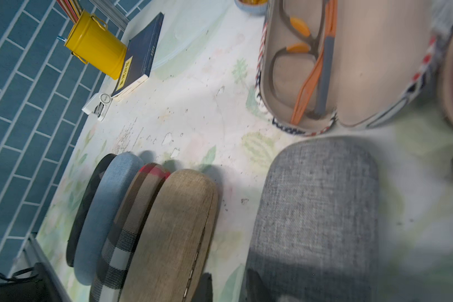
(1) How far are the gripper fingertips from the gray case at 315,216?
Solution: 5 cm
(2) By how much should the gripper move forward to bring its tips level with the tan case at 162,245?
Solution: 5 cm
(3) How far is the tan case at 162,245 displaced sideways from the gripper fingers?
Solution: 5 cm left
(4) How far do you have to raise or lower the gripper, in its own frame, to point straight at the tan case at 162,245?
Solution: 3 cm down
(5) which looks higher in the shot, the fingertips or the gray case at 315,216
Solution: the gray case at 315,216
